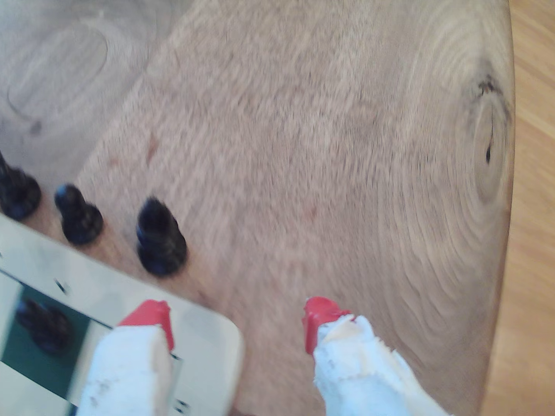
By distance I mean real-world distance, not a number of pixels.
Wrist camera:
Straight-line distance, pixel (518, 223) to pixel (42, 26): 292 millimeters.
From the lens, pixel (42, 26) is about 233 millimeters away.
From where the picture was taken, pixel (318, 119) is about 225 millimeters away.
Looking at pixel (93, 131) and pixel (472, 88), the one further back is pixel (472, 88).
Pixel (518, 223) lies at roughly 219 millimeters from the camera.
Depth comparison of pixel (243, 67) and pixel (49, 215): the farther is pixel (243, 67).
